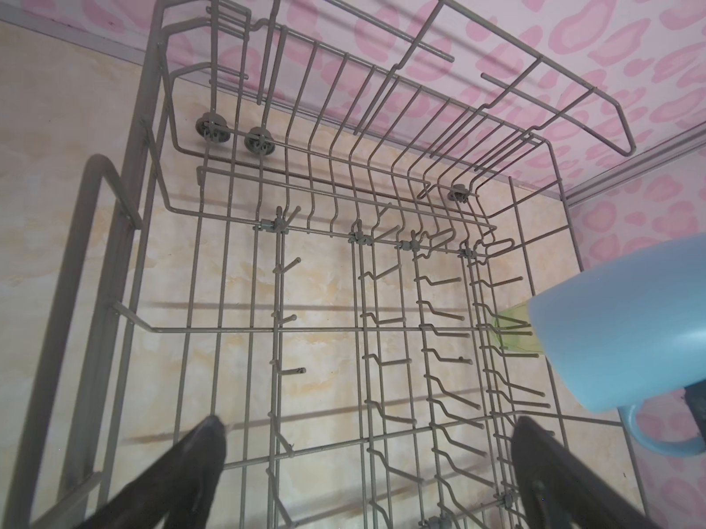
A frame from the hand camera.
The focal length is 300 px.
the spot at (346, 508) farther than the spot at (144, 390) by ... 4 centimeters
farther from camera (the spot at (692, 316) vs the spot at (338, 448)) ... The spot at (338, 448)
the spot at (566, 500) depth (from camera) ... 7 centimeters
the spot at (686, 363) range from camera ... 15 centimeters
depth of the spot at (132, 416) ... 27 centimeters
